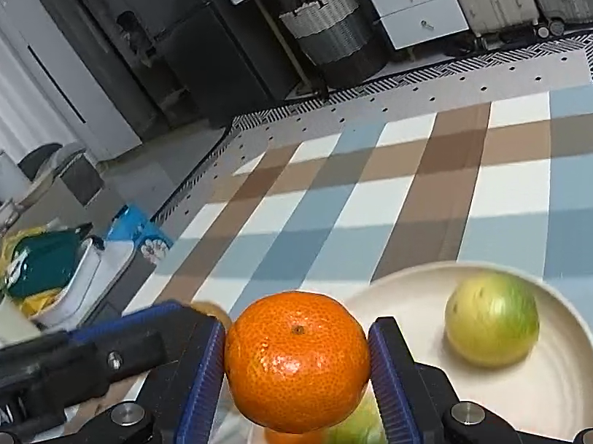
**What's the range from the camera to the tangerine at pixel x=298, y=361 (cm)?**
approximately 10.6 cm

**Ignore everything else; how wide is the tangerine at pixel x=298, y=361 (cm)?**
approximately 4.0 cm

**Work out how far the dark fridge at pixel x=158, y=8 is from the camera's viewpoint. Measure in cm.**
approximately 211.3 cm

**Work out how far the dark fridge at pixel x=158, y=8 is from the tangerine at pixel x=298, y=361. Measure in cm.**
approximately 243.2 cm

